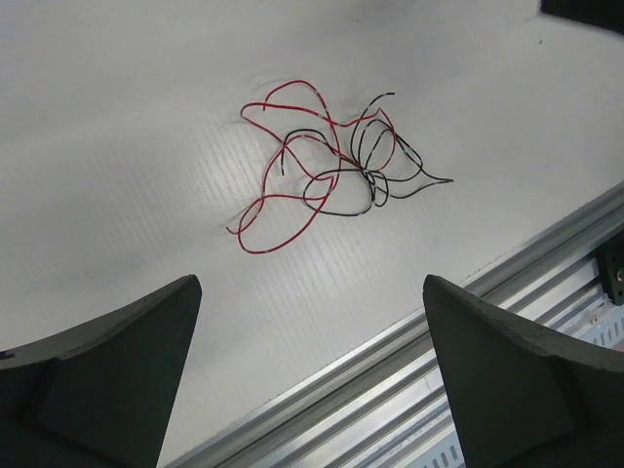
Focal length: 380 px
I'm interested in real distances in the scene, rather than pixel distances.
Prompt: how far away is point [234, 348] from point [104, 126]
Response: 170 mm

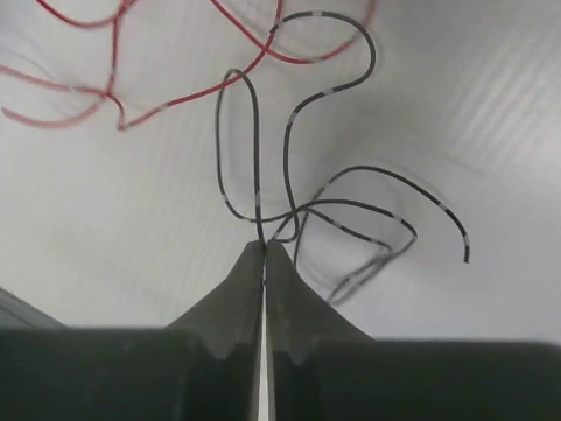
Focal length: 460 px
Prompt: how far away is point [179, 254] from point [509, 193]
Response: 135 mm

